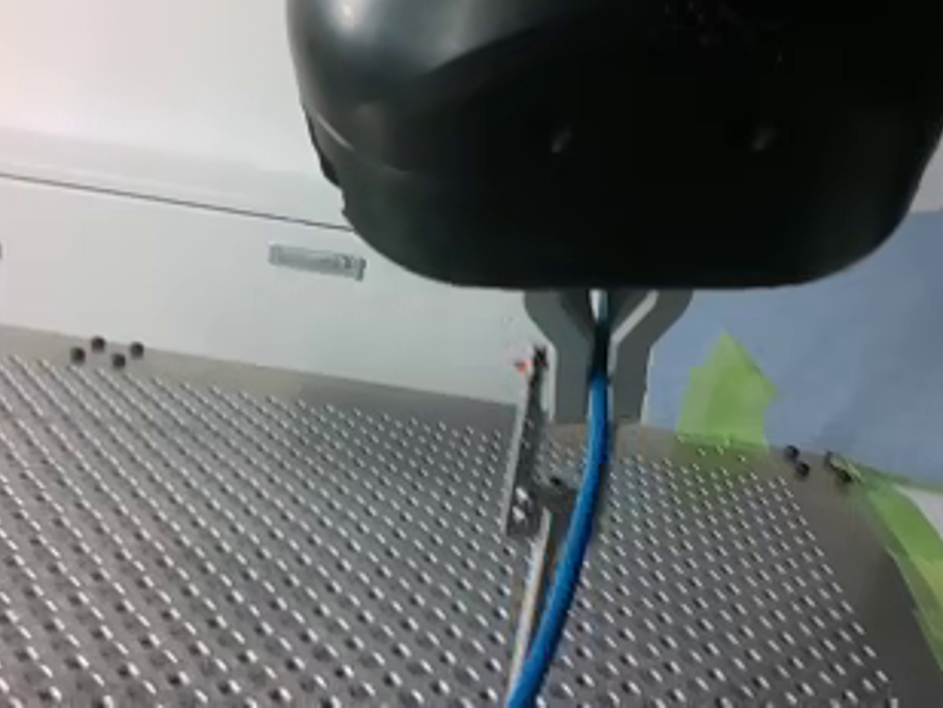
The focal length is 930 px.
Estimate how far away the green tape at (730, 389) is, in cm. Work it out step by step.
Physical size ≈ 6.6 cm
Edges: (691, 385), (769, 399)
Size in the image = sqrt((769 - 691)^2 + (399 - 385)^2) = 79 px
Depth = focal length * physical size / size in the image = 930 * 6.6 / 79 = 77.7 cm
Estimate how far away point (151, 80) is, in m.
1.338
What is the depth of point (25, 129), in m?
1.365
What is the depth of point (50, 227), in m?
1.148
